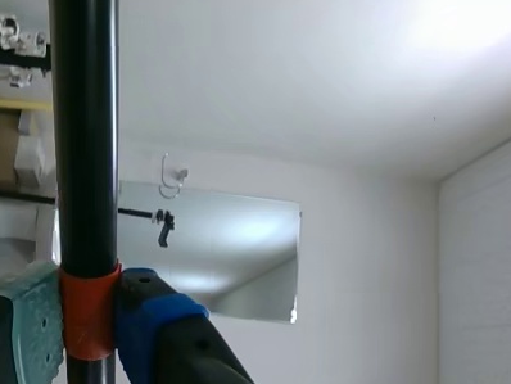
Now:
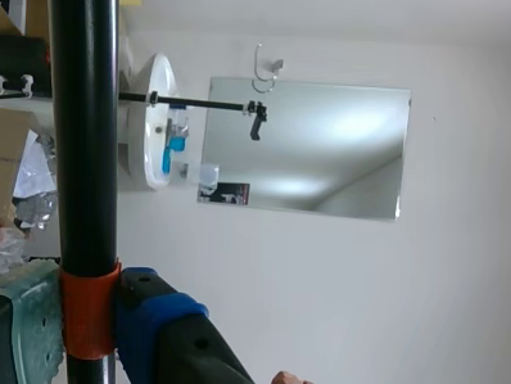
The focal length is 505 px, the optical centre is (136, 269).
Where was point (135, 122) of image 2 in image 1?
[43, 223]
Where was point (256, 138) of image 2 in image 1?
[164, 245]
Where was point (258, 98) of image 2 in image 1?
[166, 206]
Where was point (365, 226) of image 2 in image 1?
[266, 328]
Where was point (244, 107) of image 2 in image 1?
[153, 215]
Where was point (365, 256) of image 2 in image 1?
[267, 356]
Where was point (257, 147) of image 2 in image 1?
[163, 251]
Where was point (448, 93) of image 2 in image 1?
[332, 207]
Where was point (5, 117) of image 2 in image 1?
out of view
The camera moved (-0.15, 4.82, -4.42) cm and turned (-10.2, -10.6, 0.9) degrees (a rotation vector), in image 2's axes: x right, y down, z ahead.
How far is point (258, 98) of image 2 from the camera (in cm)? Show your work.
In image 1: (166, 206)
Lens distortion: small
With the camera's turn undone = (166, 206) rotated by (10.2, 10.6, -0.9) degrees = (264, 107)
Disparity in y = 107 - 98 = 9 px, too small to triangulate
Depth by eye ~ 238.8 cm
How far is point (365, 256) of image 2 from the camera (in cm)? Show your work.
In image 1: (267, 356)
Lens distortion: small
With the camera's turn undone = (267, 356) rotated by (10.2, 10.6, -0.9) degrees = (371, 265)
Disparity in y = 265 - 256 = 9 px, too small to triangulate
Depth by eye ~ 233.7 cm
